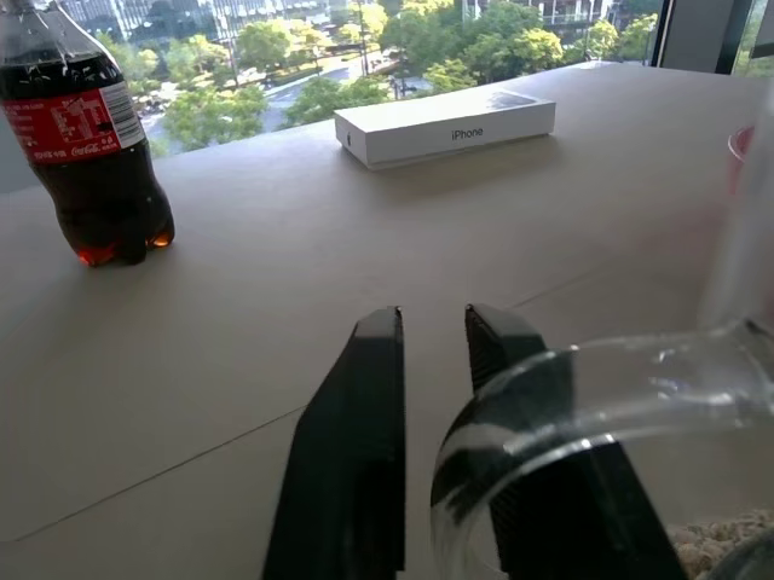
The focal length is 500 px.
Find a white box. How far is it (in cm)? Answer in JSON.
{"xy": [444, 121], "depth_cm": 39.3}
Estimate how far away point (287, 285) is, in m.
0.252
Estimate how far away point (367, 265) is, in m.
0.261
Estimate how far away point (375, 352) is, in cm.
7.6
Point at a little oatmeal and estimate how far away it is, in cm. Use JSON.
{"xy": [726, 545], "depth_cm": 12.1}
